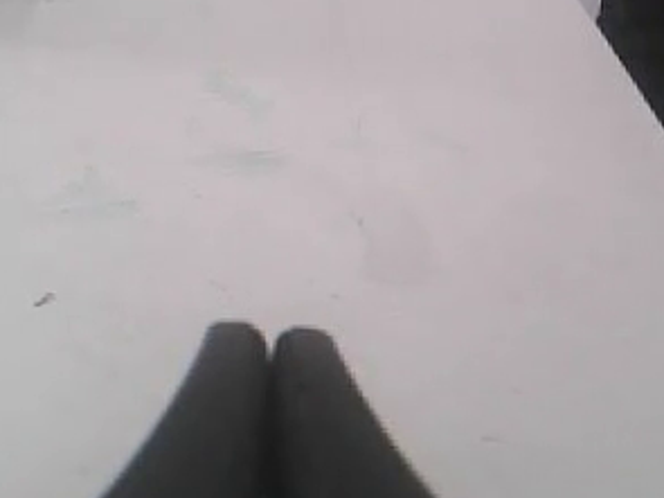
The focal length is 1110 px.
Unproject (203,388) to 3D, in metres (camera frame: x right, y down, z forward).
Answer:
(-0.012, 0.013, 0.102)

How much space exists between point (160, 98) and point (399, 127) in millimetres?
106

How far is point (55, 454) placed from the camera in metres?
0.315

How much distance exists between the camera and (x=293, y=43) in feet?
1.745

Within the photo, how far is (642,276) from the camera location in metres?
0.438

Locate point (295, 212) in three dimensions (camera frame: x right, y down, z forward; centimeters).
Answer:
(-1.4, -1.4, 42.5)

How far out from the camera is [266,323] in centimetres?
37.3

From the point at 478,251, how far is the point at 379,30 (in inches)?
7.00

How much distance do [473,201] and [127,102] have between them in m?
0.150

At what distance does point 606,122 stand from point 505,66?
5.9 cm

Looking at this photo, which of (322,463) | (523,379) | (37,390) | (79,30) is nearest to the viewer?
(322,463)

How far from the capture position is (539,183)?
18.75 inches

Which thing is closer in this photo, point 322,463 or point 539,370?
point 322,463

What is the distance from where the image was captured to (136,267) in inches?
15.05

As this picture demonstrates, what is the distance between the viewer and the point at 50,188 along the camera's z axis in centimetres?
40.7

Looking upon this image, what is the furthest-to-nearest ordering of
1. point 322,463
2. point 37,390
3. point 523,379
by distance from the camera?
point 523,379 > point 37,390 > point 322,463

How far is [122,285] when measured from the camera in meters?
0.374

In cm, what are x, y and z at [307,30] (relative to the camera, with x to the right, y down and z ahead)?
(-1.2, -10.9, 54.7)

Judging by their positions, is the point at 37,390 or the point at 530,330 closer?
the point at 37,390

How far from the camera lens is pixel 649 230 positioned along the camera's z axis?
463 millimetres

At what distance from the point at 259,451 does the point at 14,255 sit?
0.974ft

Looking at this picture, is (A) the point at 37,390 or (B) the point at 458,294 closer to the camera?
(A) the point at 37,390

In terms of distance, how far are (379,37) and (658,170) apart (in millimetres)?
150
